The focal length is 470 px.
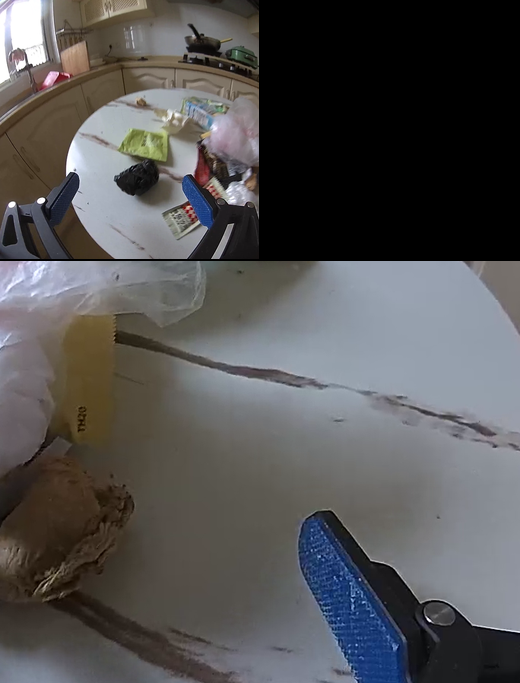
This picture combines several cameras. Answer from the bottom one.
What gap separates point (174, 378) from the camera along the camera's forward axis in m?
0.177

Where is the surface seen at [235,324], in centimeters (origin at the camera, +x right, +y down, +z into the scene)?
(-0.9, -6.5, 20.1)

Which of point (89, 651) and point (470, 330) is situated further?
point (470, 330)

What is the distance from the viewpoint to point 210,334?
0.643 ft

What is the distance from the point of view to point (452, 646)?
0.240ft

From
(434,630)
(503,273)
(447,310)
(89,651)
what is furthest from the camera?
(503,273)

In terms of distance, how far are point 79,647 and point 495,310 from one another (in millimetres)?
259

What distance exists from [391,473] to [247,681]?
0.084 m

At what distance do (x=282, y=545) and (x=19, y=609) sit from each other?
0.257 feet

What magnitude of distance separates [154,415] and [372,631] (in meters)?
0.114

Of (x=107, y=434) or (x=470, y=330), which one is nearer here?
(x=107, y=434)

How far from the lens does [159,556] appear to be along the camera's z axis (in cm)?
13.4

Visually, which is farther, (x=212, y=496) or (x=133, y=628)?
(x=212, y=496)

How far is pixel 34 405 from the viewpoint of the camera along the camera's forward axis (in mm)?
101

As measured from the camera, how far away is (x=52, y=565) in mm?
110

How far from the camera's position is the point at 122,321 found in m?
0.196

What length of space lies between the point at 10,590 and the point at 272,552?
75 mm

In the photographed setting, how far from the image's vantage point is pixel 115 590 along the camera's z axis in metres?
0.126

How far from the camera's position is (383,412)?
179 millimetres

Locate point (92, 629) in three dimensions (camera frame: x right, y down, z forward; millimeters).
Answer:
(-43, 45, 118)

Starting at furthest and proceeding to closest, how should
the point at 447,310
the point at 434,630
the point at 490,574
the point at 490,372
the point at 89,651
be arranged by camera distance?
the point at 447,310
the point at 490,372
the point at 490,574
the point at 89,651
the point at 434,630

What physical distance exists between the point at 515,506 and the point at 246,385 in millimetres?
116

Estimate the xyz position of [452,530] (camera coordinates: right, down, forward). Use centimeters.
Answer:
(6.6, 2.1, 15.0)
